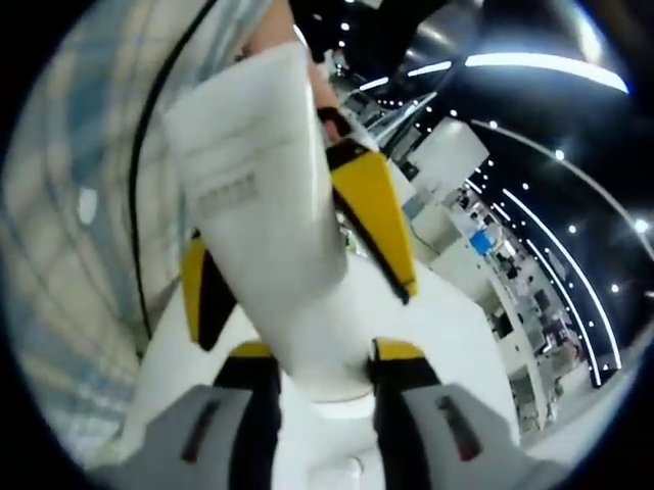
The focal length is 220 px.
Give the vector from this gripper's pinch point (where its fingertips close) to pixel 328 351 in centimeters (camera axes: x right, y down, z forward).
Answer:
(-1.1, -1.2, -5.0)

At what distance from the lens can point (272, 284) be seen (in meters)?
0.07

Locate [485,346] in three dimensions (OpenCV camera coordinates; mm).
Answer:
(616, 401, 586)

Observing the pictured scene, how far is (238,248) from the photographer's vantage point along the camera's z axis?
0.06 metres

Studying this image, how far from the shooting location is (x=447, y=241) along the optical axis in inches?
137.62

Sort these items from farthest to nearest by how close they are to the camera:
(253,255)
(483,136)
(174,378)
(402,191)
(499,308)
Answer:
(483,136) → (499,308) → (402,191) → (174,378) → (253,255)

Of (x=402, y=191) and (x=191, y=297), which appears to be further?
(x=402, y=191)

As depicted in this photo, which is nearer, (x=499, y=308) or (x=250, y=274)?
(x=250, y=274)

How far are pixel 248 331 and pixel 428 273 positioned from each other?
625 mm

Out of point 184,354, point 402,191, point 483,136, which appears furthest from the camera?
point 483,136

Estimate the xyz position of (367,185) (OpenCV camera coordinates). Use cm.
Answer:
(1.3, -1.9, 6.6)

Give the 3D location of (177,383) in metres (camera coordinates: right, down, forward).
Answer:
(-0.134, 0.126, 0.124)

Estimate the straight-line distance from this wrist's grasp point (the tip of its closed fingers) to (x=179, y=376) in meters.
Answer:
0.16

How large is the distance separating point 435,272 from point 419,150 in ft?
10.07

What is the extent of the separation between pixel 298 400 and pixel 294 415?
19mm

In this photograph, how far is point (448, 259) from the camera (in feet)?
8.74

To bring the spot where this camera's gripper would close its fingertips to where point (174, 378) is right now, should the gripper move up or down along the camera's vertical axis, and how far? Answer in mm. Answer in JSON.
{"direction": "down", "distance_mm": 66}

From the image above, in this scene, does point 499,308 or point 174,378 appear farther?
point 499,308

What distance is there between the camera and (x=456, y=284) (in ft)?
7.76

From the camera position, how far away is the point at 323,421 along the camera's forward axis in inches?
6.92

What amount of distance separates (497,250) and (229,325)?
624.5cm

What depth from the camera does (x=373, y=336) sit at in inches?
12.53

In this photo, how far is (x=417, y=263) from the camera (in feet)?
2.13

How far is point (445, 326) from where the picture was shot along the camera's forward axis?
0.49 metres

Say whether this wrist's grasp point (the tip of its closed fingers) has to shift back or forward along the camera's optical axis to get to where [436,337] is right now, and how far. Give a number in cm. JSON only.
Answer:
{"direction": "forward", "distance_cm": 30.0}

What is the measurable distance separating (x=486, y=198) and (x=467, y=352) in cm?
594.5

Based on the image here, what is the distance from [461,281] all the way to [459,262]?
27.2 cm
